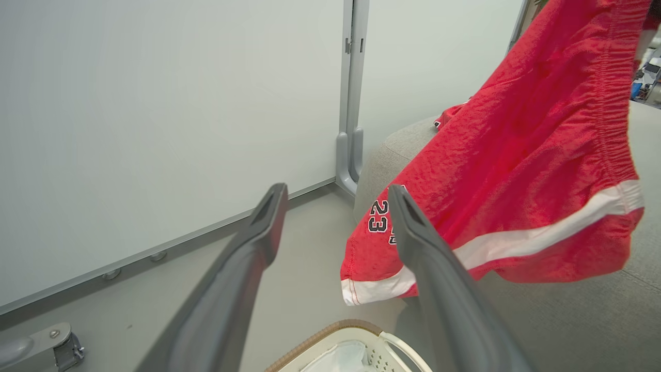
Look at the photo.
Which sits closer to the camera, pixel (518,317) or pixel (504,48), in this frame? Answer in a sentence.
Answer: Pixel (518,317) is closer to the camera.
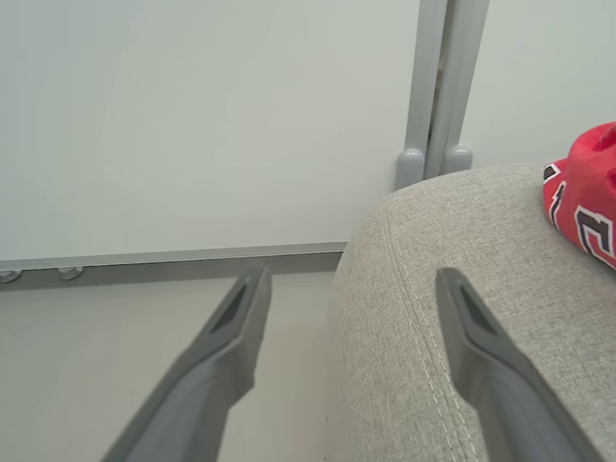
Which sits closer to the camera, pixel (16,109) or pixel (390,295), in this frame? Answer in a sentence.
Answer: Pixel (390,295) is closer to the camera.
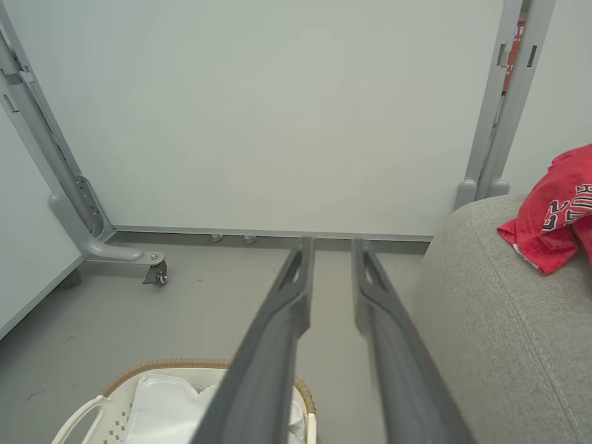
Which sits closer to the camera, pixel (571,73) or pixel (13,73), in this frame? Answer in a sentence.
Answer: Pixel (571,73) is closer to the camera.
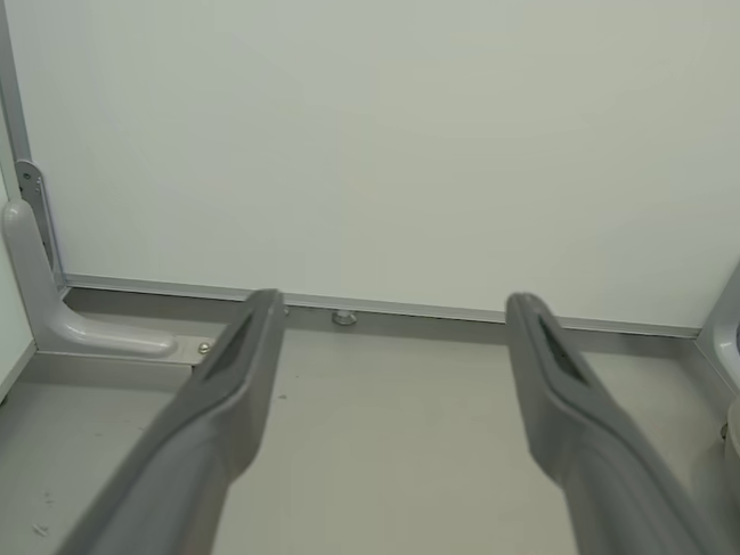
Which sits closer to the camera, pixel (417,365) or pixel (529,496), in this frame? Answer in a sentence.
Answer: Pixel (529,496) is closer to the camera.
